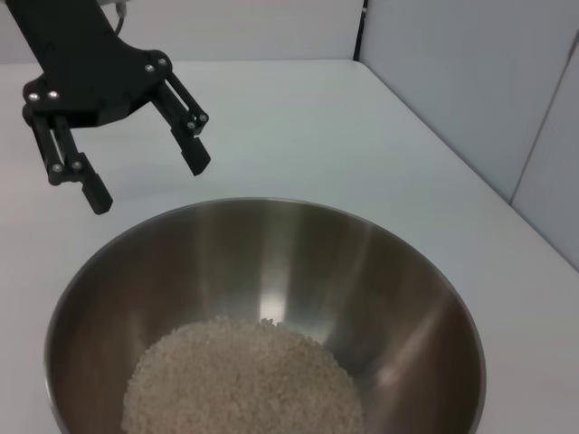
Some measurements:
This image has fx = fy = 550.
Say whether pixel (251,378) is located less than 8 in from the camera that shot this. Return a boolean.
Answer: false
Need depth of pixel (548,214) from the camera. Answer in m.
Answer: approx. 0.521 m
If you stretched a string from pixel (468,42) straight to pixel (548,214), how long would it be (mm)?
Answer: approx. 216 mm
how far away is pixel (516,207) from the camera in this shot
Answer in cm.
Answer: approx. 56.4 cm
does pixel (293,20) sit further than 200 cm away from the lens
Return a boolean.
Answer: false
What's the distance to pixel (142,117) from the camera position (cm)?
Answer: approx. 63.6 cm
